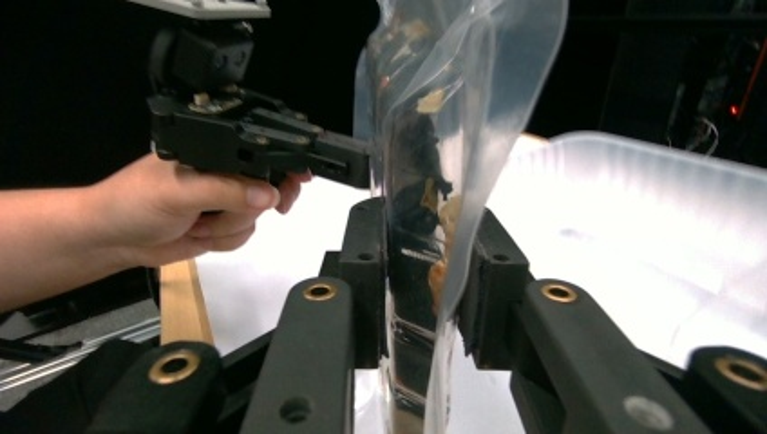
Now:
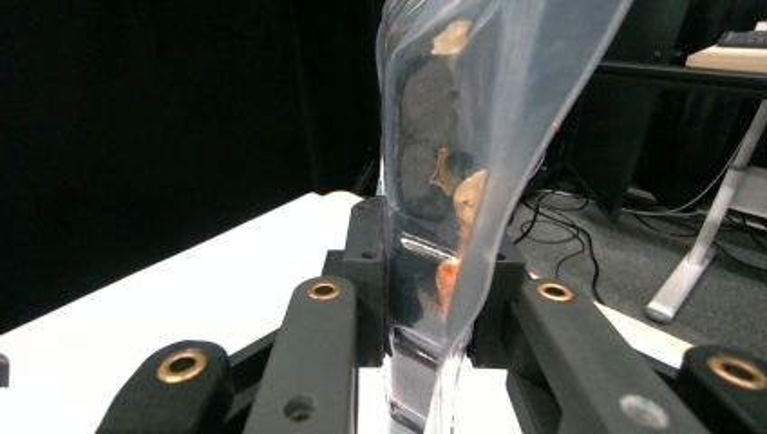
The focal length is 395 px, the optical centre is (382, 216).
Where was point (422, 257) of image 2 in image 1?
moved
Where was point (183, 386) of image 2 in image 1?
on the gripper
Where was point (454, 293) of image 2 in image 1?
moved
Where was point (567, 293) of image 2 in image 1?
on the gripper
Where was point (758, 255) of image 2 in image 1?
out of view
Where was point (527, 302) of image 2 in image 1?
on the gripper
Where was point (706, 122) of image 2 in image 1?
out of view
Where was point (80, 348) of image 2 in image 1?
[327, 196]
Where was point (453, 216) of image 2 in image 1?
moved
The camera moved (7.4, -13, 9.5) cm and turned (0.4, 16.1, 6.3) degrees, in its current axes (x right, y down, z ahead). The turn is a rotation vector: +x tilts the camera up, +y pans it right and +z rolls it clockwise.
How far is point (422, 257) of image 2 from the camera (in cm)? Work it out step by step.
Match in image 1: it moved, so can't triangulate
Depth ~ 8.1 cm
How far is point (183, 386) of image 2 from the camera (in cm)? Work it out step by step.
Match in image 1: it moves with the camera, so can't triangulate
Depth ~ 5.4 cm
